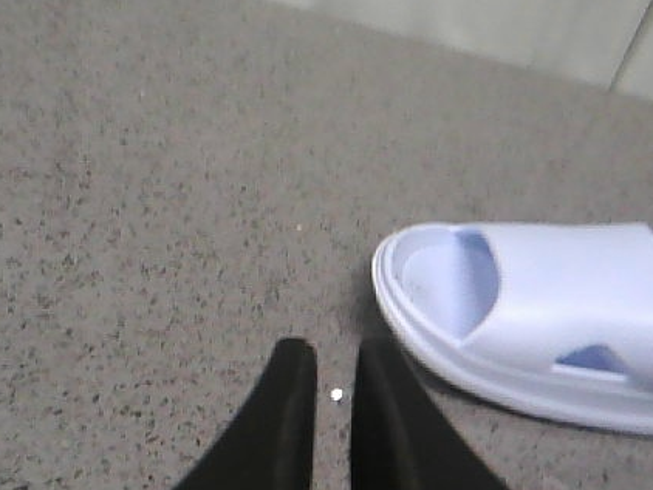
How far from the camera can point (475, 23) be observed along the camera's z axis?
1.973 ft

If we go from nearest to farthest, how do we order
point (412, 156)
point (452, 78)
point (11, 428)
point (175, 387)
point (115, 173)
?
point (11, 428)
point (175, 387)
point (115, 173)
point (412, 156)
point (452, 78)

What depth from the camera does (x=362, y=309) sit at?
1.117ft

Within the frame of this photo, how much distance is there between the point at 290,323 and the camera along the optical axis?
1.057 ft

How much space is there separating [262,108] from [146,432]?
0.764 ft

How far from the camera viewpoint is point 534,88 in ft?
1.925

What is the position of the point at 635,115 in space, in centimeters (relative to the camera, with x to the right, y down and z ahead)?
(24.5, -10.3, 59.7)

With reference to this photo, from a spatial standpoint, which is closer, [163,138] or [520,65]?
[163,138]

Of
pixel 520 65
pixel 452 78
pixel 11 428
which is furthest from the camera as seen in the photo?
pixel 520 65

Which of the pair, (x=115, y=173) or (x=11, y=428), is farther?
(x=115, y=173)

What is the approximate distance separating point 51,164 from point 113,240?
2.27 inches

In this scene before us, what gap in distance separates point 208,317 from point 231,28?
0.908 feet

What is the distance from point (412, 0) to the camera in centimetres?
59.4

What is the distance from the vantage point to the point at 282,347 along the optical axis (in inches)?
4.29

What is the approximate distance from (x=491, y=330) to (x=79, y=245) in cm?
17.3

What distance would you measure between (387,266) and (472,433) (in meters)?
0.072

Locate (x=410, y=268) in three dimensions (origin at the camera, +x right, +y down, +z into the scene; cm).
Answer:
(3.7, 1.0, 33.3)

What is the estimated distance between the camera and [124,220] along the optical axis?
0.343m

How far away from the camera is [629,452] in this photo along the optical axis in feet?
1.052

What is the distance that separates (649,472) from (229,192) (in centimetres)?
22.1

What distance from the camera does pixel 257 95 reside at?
46.0cm

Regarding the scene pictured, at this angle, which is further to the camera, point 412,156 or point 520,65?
point 520,65

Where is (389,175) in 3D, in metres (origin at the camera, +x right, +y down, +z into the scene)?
(0.036, -0.040, 0.431)
